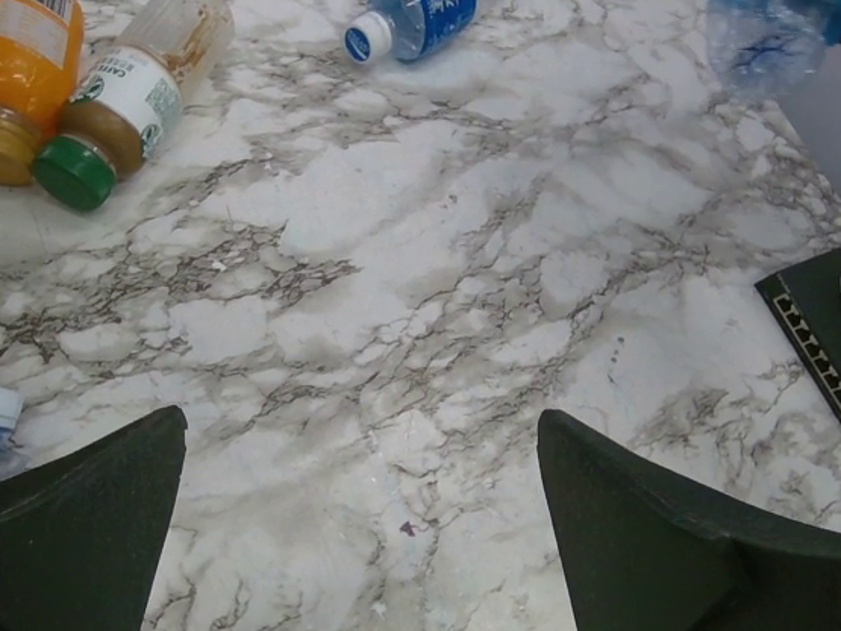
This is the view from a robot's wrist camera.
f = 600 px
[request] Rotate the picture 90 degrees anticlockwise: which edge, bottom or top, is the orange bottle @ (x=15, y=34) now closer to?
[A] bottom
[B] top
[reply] A
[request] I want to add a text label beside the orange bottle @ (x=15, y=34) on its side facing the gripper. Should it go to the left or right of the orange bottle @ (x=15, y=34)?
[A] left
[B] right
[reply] B
